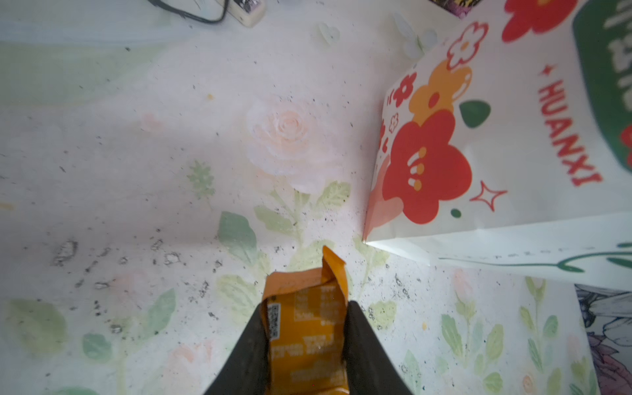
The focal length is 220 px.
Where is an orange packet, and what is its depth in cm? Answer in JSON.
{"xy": [306, 298], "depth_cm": 8.1}
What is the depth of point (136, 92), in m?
0.206
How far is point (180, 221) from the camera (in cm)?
19.7
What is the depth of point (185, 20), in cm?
23.9
